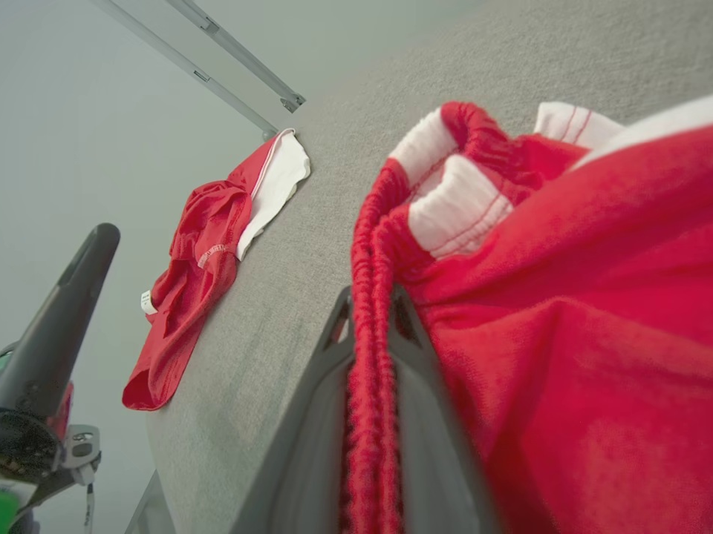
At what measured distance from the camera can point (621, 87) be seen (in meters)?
0.155

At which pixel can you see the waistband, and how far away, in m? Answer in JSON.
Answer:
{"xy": [370, 296], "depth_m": 0.093}

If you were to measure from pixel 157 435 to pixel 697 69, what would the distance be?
441 mm

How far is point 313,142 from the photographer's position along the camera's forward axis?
38.1cm

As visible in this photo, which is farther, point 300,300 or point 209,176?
point 209,176

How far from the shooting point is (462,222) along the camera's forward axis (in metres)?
0.104

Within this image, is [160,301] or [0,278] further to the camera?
[0,278]

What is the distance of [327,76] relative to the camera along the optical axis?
0.893 metres

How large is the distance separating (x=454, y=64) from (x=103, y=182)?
82.7 centimetres

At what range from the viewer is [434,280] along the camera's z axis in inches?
4.22

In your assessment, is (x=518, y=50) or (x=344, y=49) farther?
(x=344, y=49)

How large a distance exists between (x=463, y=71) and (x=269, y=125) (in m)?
0.871

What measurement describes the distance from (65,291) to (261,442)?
0.130 metres

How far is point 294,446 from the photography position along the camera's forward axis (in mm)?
61

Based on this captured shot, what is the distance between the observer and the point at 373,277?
0.098 m

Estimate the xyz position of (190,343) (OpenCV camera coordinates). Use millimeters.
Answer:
(-165, 77, 366)

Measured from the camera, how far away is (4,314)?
28.59 inches

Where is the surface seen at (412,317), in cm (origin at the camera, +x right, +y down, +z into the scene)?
(1.4, 1.2, 8.8)
